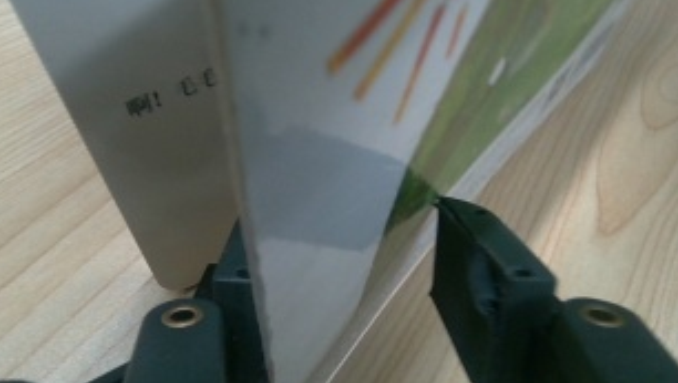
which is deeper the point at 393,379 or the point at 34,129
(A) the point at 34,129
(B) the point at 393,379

A

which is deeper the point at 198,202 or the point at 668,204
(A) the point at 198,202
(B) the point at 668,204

B

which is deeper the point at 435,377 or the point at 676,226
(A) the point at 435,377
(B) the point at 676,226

B

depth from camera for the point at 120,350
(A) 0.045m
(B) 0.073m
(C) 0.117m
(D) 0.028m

C

